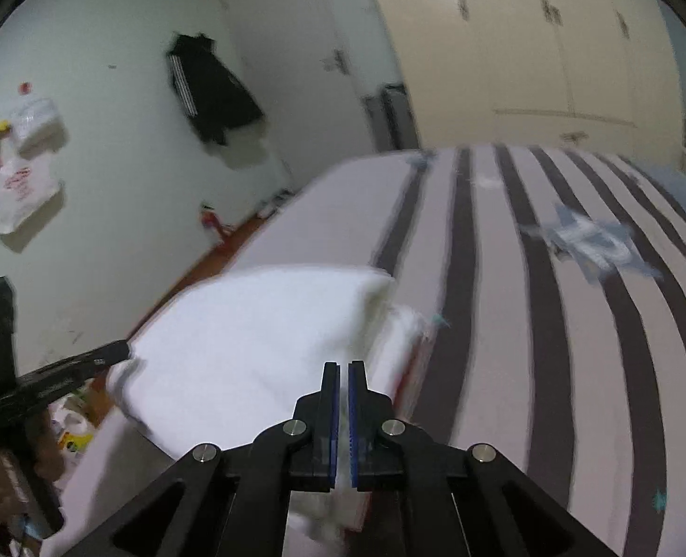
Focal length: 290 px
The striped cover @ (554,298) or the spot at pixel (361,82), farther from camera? spot at pixel (361,82)
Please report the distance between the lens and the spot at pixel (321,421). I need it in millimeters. 83
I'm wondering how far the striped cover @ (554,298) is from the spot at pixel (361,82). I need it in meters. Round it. 1.92
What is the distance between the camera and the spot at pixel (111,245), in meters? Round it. 1.15
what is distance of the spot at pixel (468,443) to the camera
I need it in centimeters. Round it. 16
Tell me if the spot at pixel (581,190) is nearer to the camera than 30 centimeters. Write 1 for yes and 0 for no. 0
